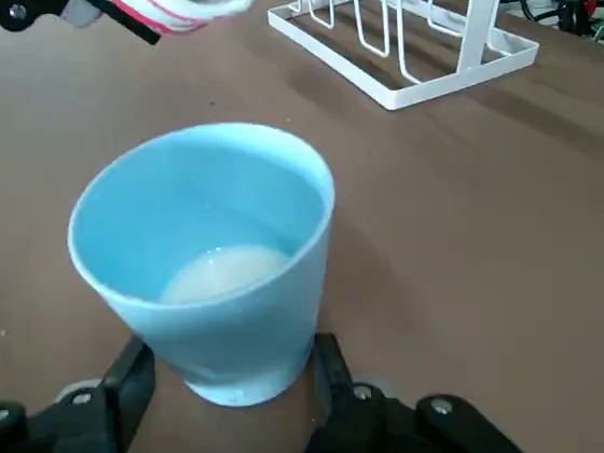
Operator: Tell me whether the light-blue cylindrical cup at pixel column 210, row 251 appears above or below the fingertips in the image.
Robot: above
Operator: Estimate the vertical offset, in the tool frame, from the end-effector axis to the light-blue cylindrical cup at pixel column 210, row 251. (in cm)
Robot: 3.0cm up
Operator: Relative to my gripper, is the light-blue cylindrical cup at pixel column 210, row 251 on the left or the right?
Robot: left
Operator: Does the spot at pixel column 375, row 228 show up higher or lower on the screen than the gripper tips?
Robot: higher
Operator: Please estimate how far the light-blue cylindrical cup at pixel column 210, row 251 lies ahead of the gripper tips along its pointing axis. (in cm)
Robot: roughly 2.6cm
